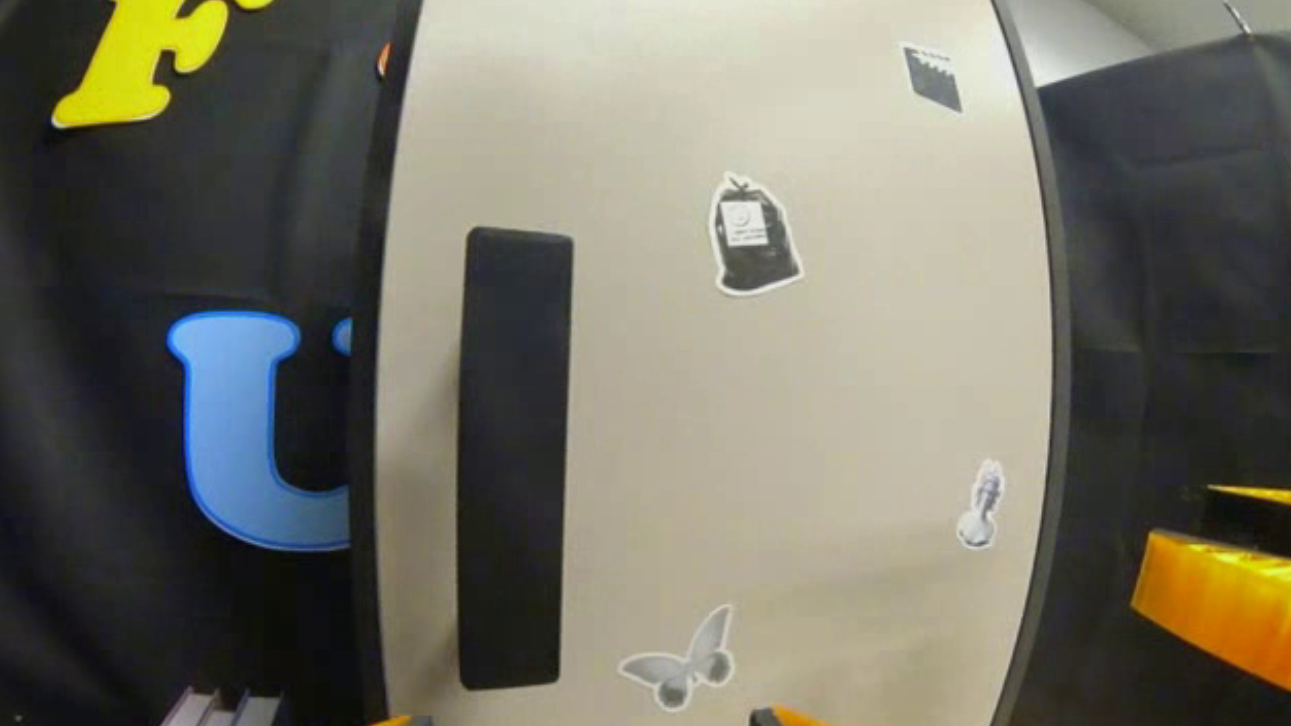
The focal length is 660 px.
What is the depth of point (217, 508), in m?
0.650
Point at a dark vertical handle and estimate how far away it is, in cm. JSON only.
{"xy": [516, 260], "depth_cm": 25.2}
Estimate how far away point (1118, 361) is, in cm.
97.2
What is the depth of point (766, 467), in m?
0.276
